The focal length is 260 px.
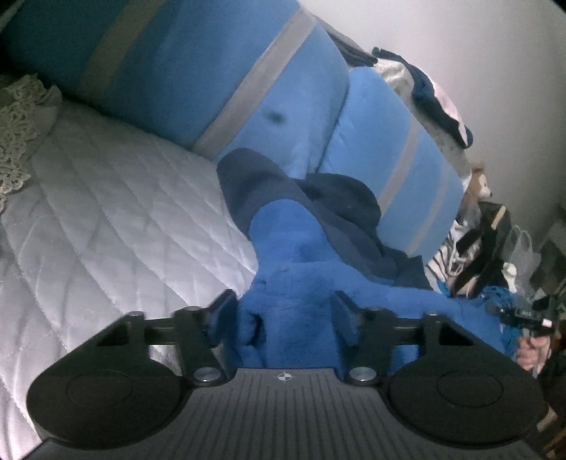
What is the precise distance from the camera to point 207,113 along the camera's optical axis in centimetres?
28.3

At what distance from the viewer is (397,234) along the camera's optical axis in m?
0.611

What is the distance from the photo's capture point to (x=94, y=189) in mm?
167

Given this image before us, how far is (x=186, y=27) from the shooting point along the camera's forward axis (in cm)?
20.6

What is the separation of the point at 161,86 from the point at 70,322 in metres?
0.255

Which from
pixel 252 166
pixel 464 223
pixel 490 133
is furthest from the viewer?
pixel 490 133

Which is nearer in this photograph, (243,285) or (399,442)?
(399,442)

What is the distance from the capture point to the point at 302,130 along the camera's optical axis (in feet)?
1.197

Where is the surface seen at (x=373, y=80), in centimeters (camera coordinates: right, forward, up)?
(17.4, 42.8, 30.6)

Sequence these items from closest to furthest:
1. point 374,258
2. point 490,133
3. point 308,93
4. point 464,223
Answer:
point 308,93 < point 374,258 < point 464,223 < point 490,133

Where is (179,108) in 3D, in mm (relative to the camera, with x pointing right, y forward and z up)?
(-123, 262, 149)

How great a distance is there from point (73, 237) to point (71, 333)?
0.067m

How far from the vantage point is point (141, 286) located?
0.467 ft

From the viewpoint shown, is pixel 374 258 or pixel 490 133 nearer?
pixel 374 258

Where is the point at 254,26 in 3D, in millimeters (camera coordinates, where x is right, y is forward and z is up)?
(-38, 252, 266)

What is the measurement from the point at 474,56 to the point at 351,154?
913mm

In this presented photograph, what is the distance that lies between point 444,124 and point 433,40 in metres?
0.360

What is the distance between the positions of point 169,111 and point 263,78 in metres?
0.127

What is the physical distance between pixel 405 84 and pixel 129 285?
0.721m

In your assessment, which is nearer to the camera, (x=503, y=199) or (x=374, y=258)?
(x=374, y=258)

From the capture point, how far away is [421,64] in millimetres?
670

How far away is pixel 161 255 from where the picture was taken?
0.568ft

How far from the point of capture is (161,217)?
0.663 ft
